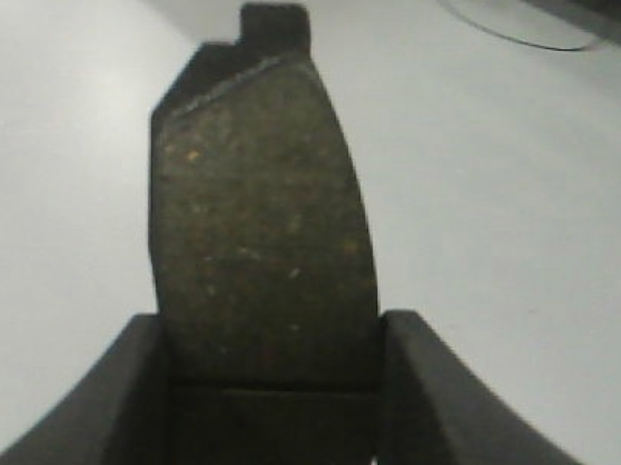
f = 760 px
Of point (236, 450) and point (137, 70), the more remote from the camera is point (137, 70).
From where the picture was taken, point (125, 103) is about 6.7 feet away.
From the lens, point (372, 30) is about 7.9 feet away.
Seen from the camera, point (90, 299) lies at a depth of 4.9 feet.
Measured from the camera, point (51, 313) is 4.8 feet away.
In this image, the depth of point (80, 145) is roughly 6.2 feet.
